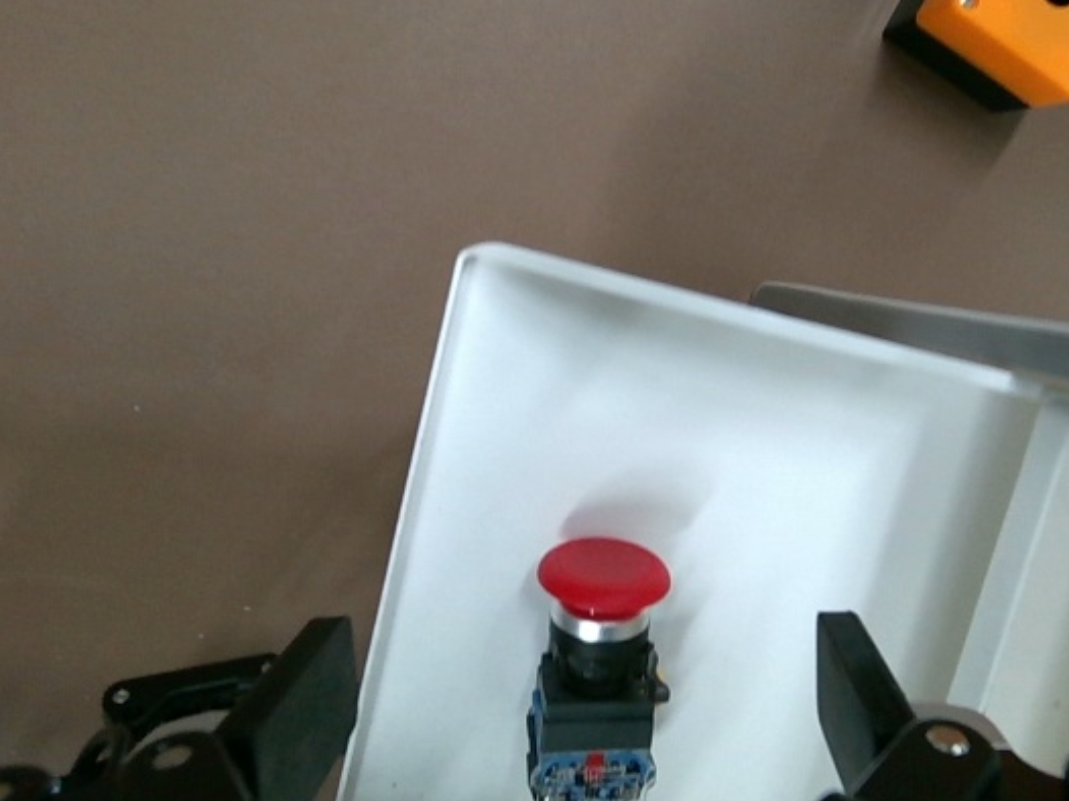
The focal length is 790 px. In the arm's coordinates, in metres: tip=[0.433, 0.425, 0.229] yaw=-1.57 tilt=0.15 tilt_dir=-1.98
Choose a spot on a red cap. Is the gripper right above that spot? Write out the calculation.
Red cap: at (602, 578)
Spot straight below the gripper: (563, 505)
Error right in the picture ≈ 0.009 m
Error up in the picture ≈ -0.016 m
Picture right, in the arm's axes = (cos(yaw), sin(yaw)) = (cos(-1.57), sin(-1.57)) = (0.001, -1.000)
Picture up, in the arm's axes = (-sin(yaw), cos(yaw)) = (1.000, 0.001)
Move = error right * picture right + error up * picture up = 0.009 * (0.001, -1.000) + (-0.016) * (1.000, 0.001) = (-0.016, -0.009) m
Goal = tip + move = (0.433, 0.425) + (-0.016, -0.009) = (0.417, 0.416) m
Distance to move = sqrt((-0.016)^2 + (-0.009)^2) = 0.018 m
Lined up (within 0.02 m)? 0.018 < 0.02, so yes
